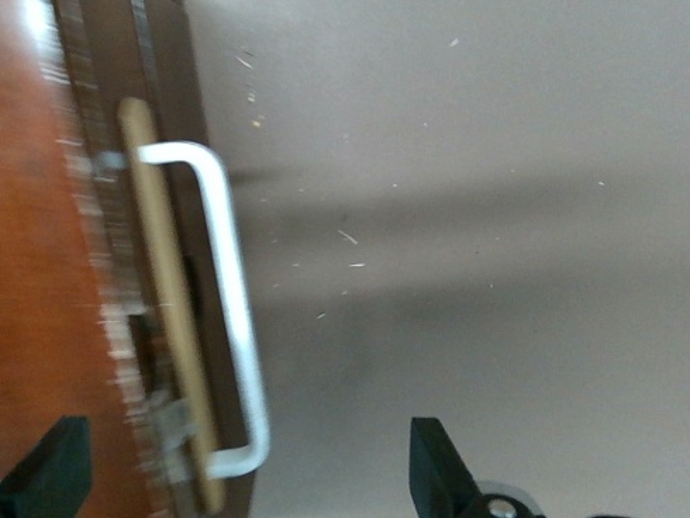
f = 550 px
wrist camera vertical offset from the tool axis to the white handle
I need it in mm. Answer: 58mm down
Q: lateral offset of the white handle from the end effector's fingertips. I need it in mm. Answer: 17mm left
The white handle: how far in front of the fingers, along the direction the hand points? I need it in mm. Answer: 95mm
